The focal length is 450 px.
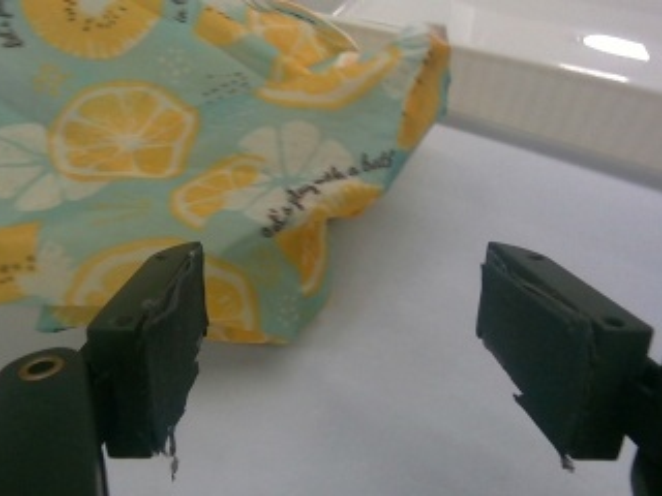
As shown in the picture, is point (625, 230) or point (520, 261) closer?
point (520, 261)

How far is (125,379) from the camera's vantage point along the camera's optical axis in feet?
0.214

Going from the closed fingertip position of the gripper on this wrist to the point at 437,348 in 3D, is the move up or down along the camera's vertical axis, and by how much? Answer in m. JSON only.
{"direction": "down", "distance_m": 0.031}

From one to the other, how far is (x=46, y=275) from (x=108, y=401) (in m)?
0.062

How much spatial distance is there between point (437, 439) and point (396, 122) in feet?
0.337

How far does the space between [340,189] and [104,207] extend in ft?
0.215

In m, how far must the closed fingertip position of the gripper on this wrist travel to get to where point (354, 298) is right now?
0.069

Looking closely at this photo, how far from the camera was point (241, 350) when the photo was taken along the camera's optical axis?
6.53 inches

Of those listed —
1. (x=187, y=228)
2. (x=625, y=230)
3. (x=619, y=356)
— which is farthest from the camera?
(x=625, y=230)

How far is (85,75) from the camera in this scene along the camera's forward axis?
0.463 feet

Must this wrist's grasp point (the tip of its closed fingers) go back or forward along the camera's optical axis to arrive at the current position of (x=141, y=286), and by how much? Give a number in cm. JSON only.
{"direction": "back", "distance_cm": 3.8}

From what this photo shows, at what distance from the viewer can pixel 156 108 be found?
0.144 meters

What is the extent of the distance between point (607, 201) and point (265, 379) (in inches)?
6.73

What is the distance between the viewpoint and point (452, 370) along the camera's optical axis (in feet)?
0.534

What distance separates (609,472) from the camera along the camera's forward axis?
130 mm

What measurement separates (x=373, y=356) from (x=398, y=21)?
0.243m

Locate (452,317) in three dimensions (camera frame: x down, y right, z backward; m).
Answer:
(0.027, 0.046, -0.176)

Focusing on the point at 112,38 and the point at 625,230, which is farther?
the point at 625,230

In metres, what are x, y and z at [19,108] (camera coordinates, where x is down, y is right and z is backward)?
(-0.043, -0.096, -0.132)

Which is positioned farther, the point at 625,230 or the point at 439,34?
the point at 625,230

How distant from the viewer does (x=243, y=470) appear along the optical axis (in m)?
0.142

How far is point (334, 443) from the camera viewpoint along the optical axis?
5.80 inches

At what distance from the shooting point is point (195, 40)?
15.4 centimetres

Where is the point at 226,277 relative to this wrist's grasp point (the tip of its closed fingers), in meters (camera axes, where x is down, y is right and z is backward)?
(0.002, -0.032, -0.011)

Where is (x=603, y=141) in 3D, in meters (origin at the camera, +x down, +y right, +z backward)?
(-0.049, 0.125, -0.213)

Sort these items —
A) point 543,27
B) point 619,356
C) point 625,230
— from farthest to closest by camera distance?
point 543,27 > point 625,230 > point 619,356

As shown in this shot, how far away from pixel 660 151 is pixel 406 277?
126 mm
